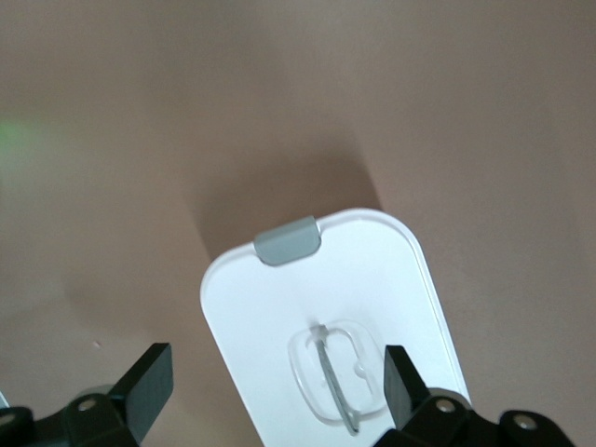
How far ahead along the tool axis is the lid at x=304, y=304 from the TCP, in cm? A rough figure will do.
20 centimetres
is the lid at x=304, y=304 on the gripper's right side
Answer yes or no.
yes
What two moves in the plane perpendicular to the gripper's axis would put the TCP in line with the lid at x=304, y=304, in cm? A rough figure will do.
1 centimetre right; 3 centimetres down
